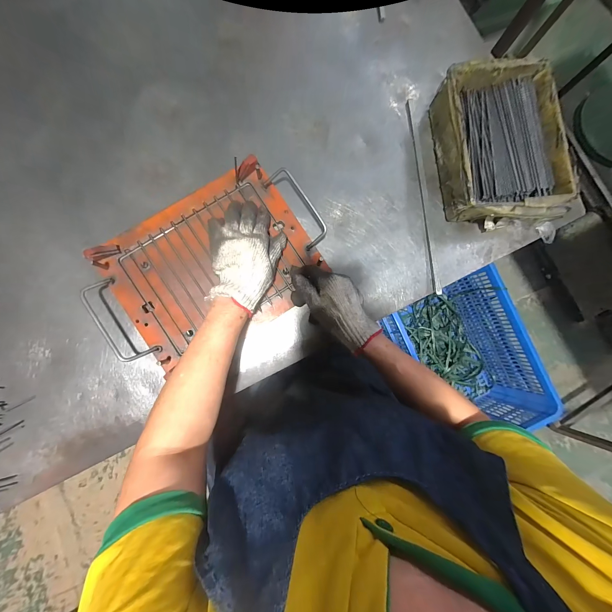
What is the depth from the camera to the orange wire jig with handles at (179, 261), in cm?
41.6
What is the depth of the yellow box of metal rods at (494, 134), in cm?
45.0
